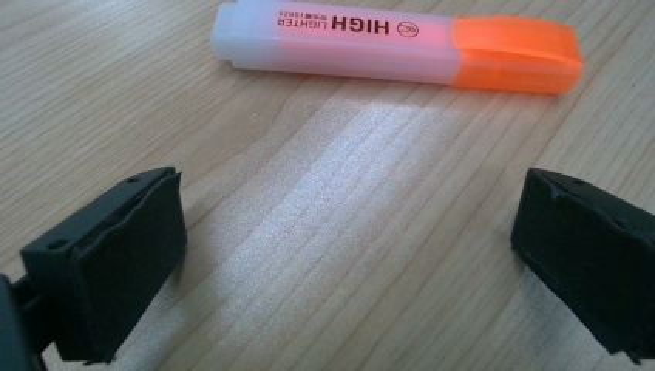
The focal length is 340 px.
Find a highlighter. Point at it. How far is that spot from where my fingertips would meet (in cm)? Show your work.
Where the fingertips would meet: at (357, 204), depth ≈ 11.2 cm
Highlighter: at (495, 51), depth ≈ 10.4 cm
Forward = object depth − fingertip depth = 10.4 − 11.2 = -0.8 cm
Right of the fingertips ≈ 4.2 cm
Down from the fingertips ≈ -4.8 cm
Straight-line distance = √(forward² + right² + down²) = √((-0.8)² + 4.2² + (-4.8)²) = 6.4 cm
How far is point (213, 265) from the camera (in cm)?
9.1
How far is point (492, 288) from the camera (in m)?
0.090
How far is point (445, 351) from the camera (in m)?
0.084
